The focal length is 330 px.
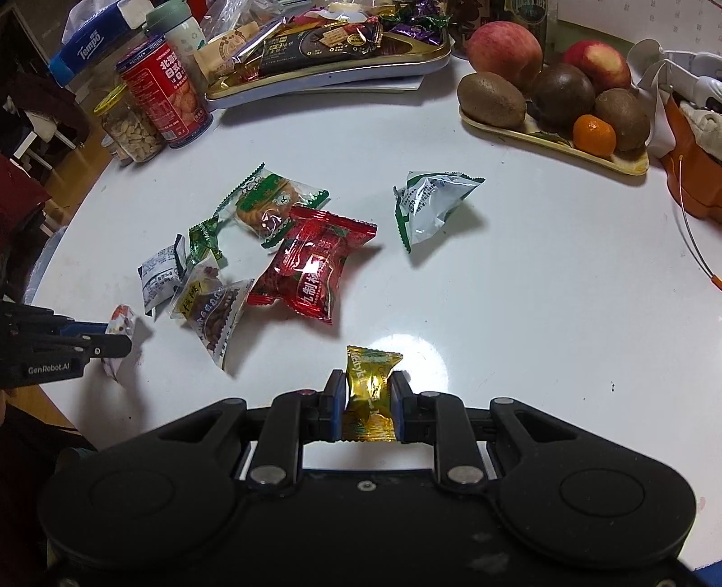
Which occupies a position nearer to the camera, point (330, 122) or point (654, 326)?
point (654, 326)

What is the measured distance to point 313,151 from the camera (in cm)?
30.0

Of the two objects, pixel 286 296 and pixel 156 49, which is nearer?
pixel 286 296

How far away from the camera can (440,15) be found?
30.0cm

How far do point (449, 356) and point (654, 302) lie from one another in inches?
6.19

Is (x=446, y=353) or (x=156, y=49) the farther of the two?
(x=156, y=49)

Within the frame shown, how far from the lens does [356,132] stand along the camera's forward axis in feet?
0.988

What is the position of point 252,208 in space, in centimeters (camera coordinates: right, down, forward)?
(-9.2, -6.8, 24.8)

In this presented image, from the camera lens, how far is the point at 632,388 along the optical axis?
0.156 metres

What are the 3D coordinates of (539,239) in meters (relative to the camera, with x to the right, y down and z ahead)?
(0.120, -0.039, 0.214)

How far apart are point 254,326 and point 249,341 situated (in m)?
0.011

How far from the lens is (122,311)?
0.224 m

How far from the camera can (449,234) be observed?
0.751 feet

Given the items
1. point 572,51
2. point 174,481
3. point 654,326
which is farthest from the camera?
point 572,51

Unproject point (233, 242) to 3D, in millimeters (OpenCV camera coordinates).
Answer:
(-115, -45, 267)

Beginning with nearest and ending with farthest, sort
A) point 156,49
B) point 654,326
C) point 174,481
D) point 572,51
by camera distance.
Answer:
point 174,481 → point 654,326 → point 572,51 → point 156,49

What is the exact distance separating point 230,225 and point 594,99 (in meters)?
0.349

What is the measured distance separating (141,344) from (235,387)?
0.370 ft

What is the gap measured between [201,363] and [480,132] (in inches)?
11.97

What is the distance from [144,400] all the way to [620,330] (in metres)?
0.351

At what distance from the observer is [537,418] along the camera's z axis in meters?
0.078

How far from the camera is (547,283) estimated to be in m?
0.199

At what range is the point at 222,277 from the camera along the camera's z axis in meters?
0.252
